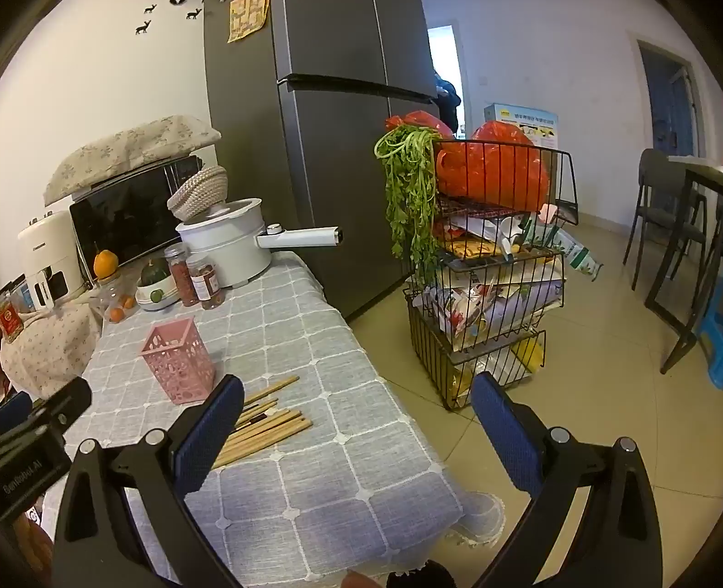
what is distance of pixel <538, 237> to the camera ~0.412m
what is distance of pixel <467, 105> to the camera ~2.142m
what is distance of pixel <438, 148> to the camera ~0.340m
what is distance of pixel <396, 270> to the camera ~1.125m
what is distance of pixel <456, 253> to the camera ~0.414m
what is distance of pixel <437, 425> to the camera ~0.601m
